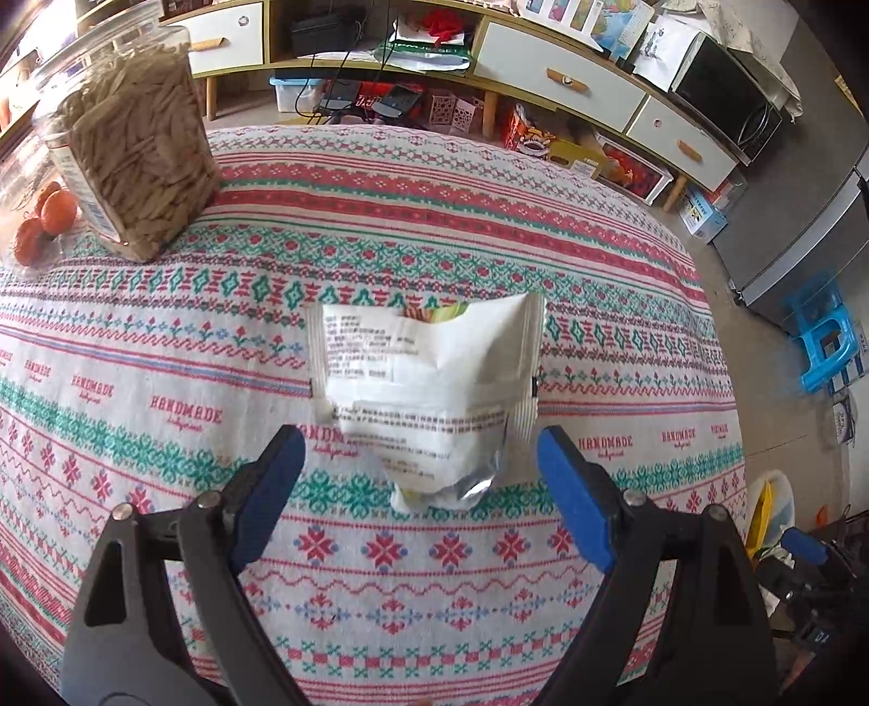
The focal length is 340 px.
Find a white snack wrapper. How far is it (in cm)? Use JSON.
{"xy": [429, 391], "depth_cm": 11.3}
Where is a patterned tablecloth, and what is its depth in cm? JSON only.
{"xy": [163, 413], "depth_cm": 11.8}
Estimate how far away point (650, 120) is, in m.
0.633
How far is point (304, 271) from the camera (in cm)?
16.7
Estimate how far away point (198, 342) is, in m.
0.135
